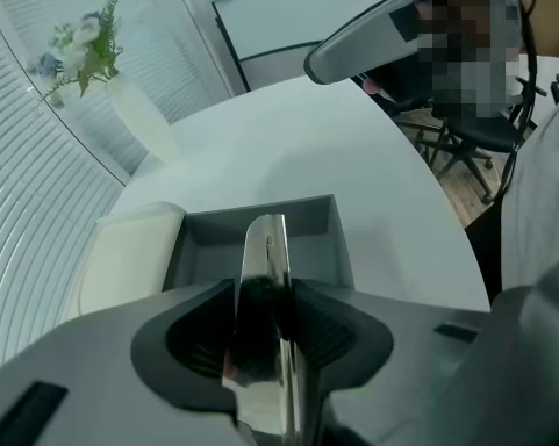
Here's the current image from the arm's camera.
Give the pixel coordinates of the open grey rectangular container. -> 200,243
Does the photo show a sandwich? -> No
